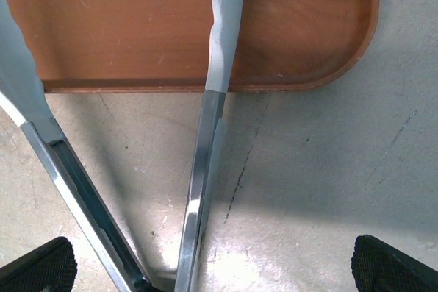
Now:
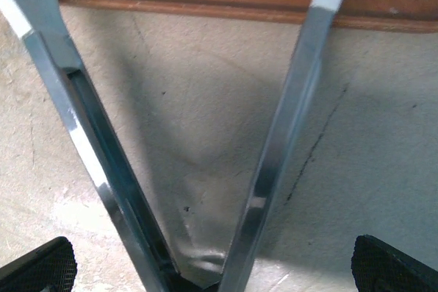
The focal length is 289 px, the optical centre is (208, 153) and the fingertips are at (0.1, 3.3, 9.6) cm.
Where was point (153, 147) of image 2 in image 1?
[123, 188]
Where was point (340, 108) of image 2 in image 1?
[255, 146]
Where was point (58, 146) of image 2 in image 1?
[53, 193]
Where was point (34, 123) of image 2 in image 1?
[34, 178]
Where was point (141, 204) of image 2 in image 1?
[115, 232]
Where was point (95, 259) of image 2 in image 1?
[87, 279]
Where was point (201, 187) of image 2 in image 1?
[161, 215]
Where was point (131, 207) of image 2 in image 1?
[106, 234]
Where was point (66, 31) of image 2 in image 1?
[51, 114]
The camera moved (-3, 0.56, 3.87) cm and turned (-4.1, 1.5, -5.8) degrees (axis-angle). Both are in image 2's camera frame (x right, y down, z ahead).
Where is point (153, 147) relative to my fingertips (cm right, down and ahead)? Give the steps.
Match in image 1: (123, 188)
Lens distortion: small
Without the rotation = (123, 188) rotated by (4.1, -1.5, 5.8) degrees = (113, 158)
Parallax in x = 113 - 153 = -40 px
Pixels from centre = 113 - 208 = -95 px
Depth = (focal length × move right - pixels from centre × move ahead) / parallax = (289 × (-3) - (-95) × 3.87) / (-40) = (-867 - (-367.65)) / (-40) = -499.35 / (-40) = 12.5 cm
Right of the camera = (x - centre x) × depth / focal length = (153 - 208) × 12.5 / 289 = -2.4 cm
Down from the camera = (y - centre y) × depth / focal length = (147 - 153) × 12.5 / 289 = -0.3 cm
From the fingertips = (right, down, depth) - fingertips = (-2.4, -0.3, 12.5) - (0.1, 3.3, 9.6) = (-2.5, -3.6, 2.9) cm
If I closed now, would that point be between the fingertips? no
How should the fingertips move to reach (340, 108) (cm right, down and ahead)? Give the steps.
Match in image 1: (255, 146)
Lens distortion: small
Without the rotation = (255, 146) rotated by (4.1, -1.5, 5.8) degrees = (249, 130)
Parallax in x = 249 - 340 = -91 px
Pixels from centre = 249 - 208 = 41 px
Depth = (focal length × move right - pixels from centre × move ahead) / parallax = (289 × (-3) - 41 × 3.87) / (-91) = (-867 - 158.67) / (-91) = -1025.67 / (-91) = 11.3 cm
Right of the camera = (x - centre x) × depth / focal length = (340 - 208) × 11.3 / 289 = 5.2 cm
Down from the camera = (y - centre y) × depth / focal length = (108 - 153) × 11.3 / 289 = -1.8 cm
From the fingertips = (right, down, depth) - fingertips = (5.2, -1.8, 11.3) - (0.1, 3.3, 9.6) = (5.1, -5.1, 1.7) cm
If I closed now, would that point be between the fingertips? no
